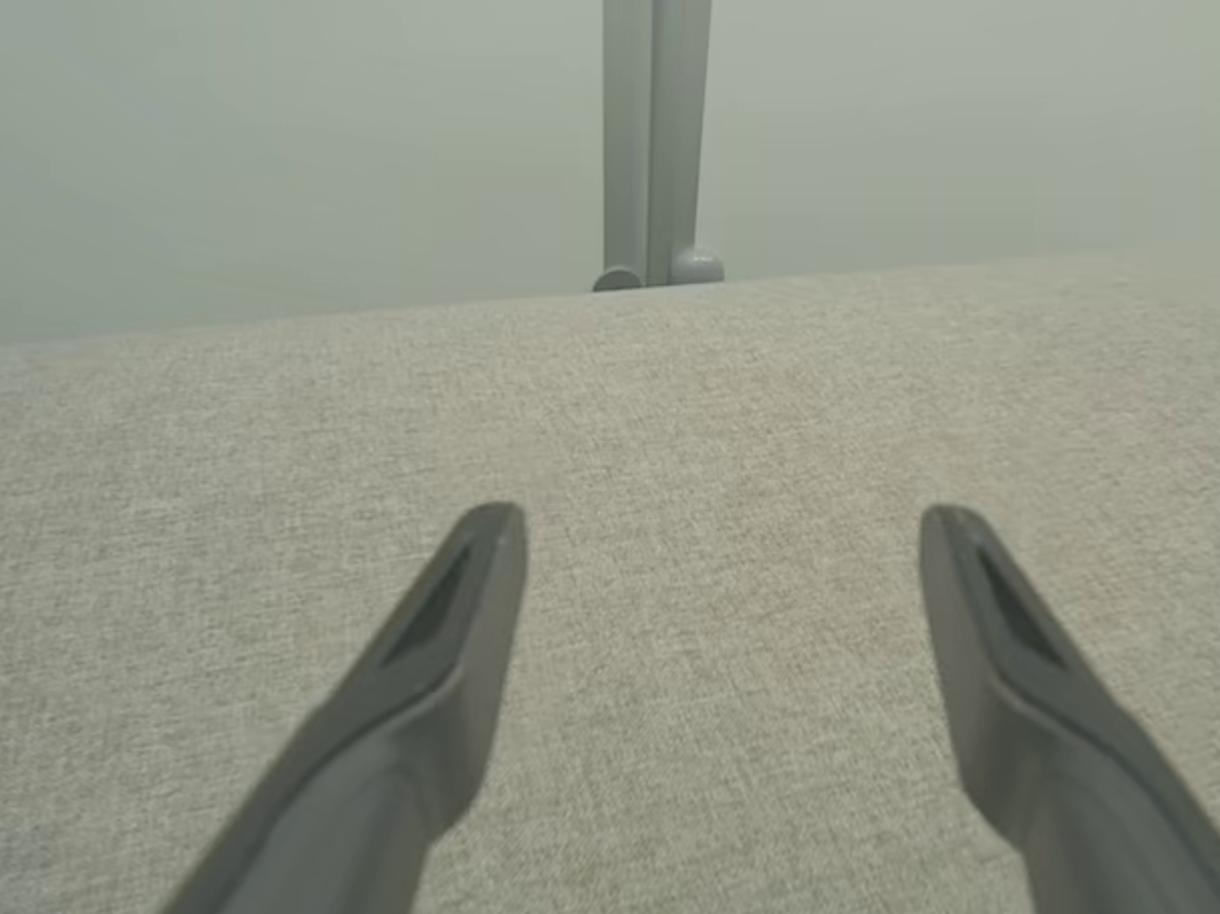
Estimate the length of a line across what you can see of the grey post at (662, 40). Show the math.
True size ≈ 6.7 cm
Endpoints: (603, 40), (709, 41)
Apparent size = √((709 − 603)² + (41 − 40)²) = 106 px
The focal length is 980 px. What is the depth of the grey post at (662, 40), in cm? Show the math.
Distance from the camera = focal length × true size ÷ apparent size = 980 × 6.7 ÷ 106 = 61.9 cm
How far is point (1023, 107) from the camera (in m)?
0.698
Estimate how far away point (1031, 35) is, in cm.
66.8
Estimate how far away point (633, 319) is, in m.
0.326
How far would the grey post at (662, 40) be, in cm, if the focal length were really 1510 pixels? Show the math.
Distance from the camera = focal length × true size ÷ apparent size = 1510 × 6.7 ÷ 106 = 95.4 cm
